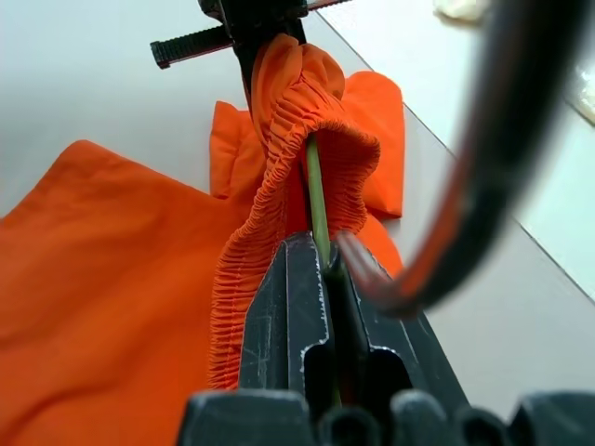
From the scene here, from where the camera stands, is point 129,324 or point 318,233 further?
point 129,324

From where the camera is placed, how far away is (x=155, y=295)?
0.211 m

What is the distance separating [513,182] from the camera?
0.213ft

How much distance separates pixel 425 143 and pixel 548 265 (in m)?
0.140

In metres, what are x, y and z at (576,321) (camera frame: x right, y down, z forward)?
(0.197, 0.070, 0.255)

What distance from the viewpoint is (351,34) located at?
431 mm

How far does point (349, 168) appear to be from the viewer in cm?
12.9

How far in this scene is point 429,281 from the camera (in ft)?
0.235

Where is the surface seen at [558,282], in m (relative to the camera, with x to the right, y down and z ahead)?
(0.198, 0.046, 0.274)

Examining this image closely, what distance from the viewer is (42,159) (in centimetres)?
27.7

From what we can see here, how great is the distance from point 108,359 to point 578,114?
20.20 inches

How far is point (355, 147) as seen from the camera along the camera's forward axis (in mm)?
123

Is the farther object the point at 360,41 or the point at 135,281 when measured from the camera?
the point at 360,41

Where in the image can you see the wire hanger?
(316, 199)

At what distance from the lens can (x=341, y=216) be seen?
0.446 ft

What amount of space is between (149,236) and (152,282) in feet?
0.104

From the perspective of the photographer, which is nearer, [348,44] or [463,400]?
[463,400]

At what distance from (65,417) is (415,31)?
1.711 feet
